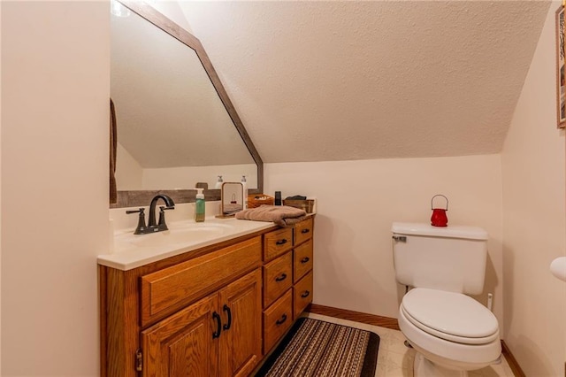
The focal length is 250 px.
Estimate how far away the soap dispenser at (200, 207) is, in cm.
149.4
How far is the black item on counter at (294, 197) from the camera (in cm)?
199.2
